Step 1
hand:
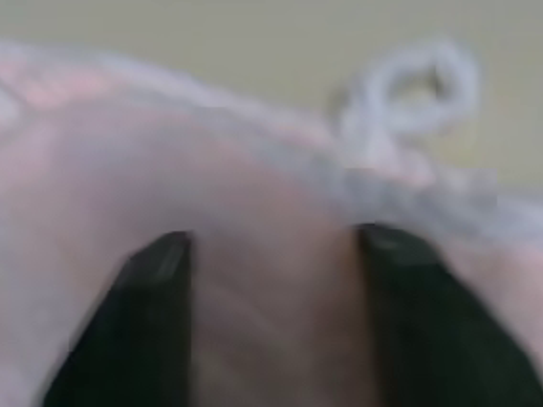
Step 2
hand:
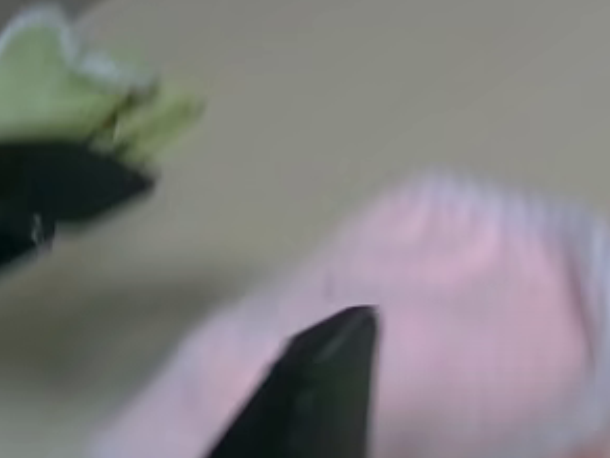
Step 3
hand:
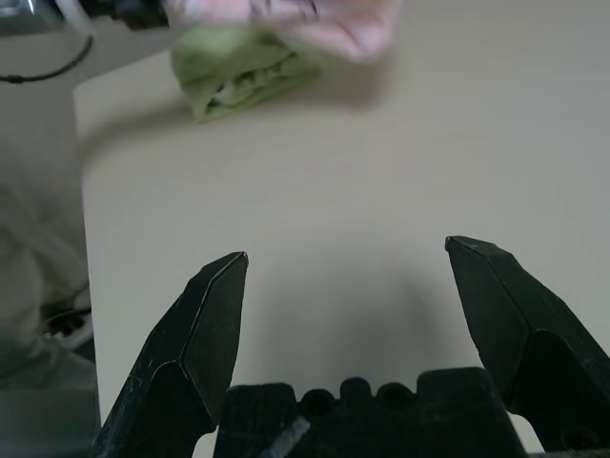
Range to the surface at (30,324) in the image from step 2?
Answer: Approx. 34.0 centimeters.
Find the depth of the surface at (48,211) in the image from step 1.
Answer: Approx. 17.0 centimeters.
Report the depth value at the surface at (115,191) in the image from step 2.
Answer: Approx. 24.6 centimeters.
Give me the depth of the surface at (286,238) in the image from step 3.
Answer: Approx. 23.2 centimeters.
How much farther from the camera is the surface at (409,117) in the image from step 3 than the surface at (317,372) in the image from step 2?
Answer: 20.9 centimeters.
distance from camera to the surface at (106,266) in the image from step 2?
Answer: Approx. 35.4 centimeters.
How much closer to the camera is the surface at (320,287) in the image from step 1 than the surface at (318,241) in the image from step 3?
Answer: 8.6 centimeters.
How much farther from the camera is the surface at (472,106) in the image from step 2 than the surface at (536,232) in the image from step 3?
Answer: 14.3 centimeters.
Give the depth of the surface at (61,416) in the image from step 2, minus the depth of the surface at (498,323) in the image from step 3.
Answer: 20.5 centimeters.
